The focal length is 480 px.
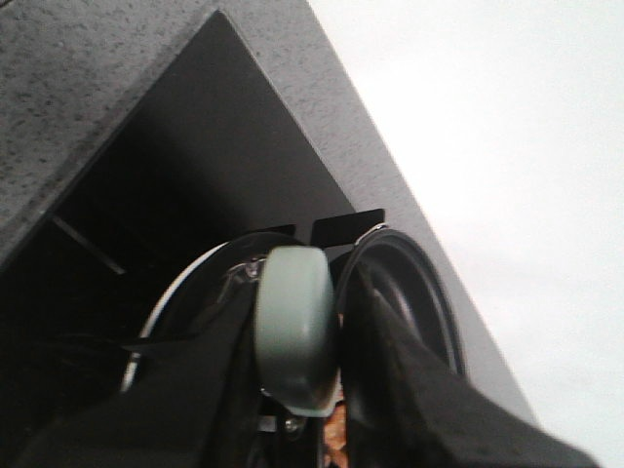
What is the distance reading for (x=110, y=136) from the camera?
0.691ft

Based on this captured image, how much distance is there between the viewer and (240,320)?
0.098 metres

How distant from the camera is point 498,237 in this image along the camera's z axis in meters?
0.509

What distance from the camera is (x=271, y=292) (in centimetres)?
10.6

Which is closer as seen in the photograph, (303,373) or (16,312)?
(303,373)

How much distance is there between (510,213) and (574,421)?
512 mm

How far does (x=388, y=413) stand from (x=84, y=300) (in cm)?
15.3

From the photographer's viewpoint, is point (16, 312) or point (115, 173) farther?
point (115, 173)

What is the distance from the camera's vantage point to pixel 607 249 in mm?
474

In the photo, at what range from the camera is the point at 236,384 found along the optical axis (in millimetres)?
83

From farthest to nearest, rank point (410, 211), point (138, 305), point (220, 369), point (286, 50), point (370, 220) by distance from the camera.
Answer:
1. point (410, 211)
2. point (286, 50)
3. point (370, 220)
4. point (138, 305)
5. point (220, 369)

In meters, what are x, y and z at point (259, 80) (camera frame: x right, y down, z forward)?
(-0.034, -0.084, 0.306)

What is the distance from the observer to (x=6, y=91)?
7.10 inches

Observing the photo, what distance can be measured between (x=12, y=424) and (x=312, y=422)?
10.3 centimetres

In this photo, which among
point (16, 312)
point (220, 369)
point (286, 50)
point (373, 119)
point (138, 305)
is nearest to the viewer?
point (220, 369)

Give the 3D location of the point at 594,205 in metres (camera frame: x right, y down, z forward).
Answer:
(0.255, -0.007, 0.437)

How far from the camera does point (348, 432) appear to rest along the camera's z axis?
109 millimetres

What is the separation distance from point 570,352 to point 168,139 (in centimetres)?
61.2

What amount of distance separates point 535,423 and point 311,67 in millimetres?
731

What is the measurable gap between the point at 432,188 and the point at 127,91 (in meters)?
0.333

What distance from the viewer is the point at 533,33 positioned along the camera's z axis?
337 mm

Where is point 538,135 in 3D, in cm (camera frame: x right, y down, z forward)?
(18.7, -6.4, 39.8)

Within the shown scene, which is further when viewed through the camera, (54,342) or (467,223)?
(467,223)
